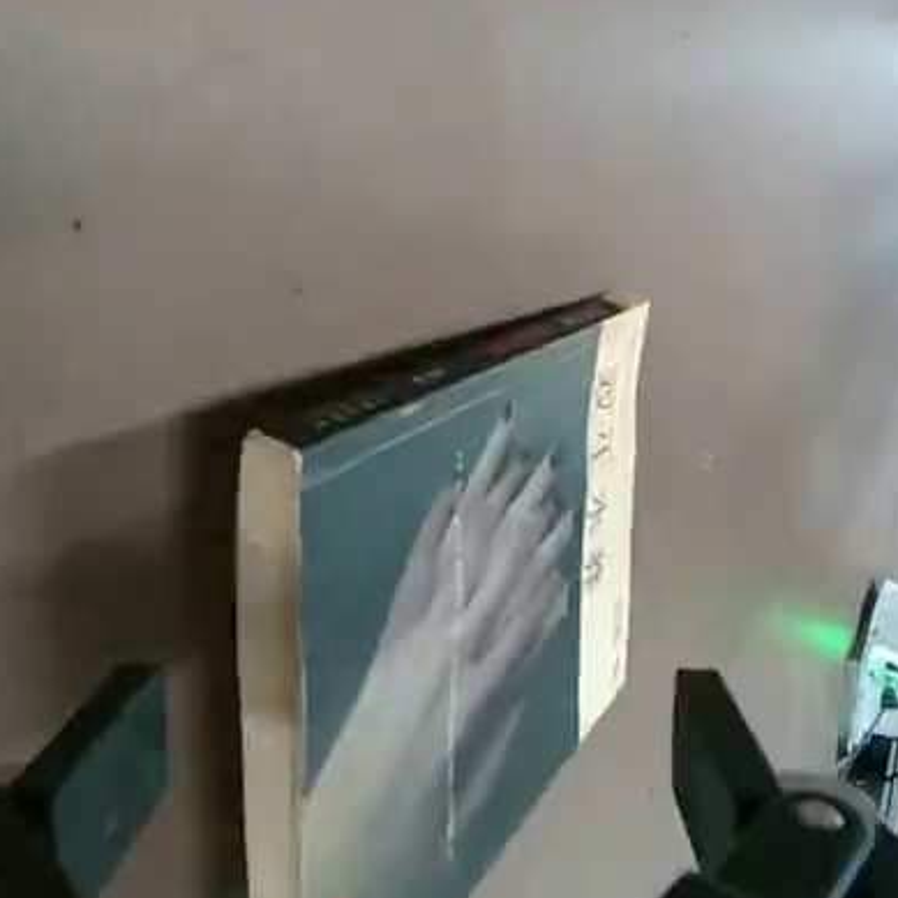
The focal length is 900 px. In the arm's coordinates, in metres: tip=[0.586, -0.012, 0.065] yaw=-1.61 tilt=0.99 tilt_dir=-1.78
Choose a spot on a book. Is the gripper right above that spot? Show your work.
Book: pixel (435, 612)
Going straight down, the gripper lands at: (307, 635)
Error right in the picture ~ 0.049 m
Error up in the picture ~ -0.020 m (measured in the arm's xy plane; from this camera angle, the point appears above the landing spot)
Picture right, in the arm's axes = (cos(yaw), sin(yaw)) = (cos(-1.61), sin(-1.61)) = (-0.039, -0.999)
Picture up, in the arm's axes = (-sin(yaw), cos(yaw)) = (0.999, -0.039)
Move = error right * picture right + error up * picture up = 0.049 * (-0.039, -0.999) + (-0.020) * (0.999, -0.039) = (-0.022, -0.048) m
Target = tip + move = (0.586, -0.012) + (-0.022, -0.048) = (0.564, -0.060) m
Length of the move = sqrt((-0.022)**2 + (-0.048)**2) = 0.053 m
Lined up (within 0.02 m)? 0.053 >= 0.02, so no
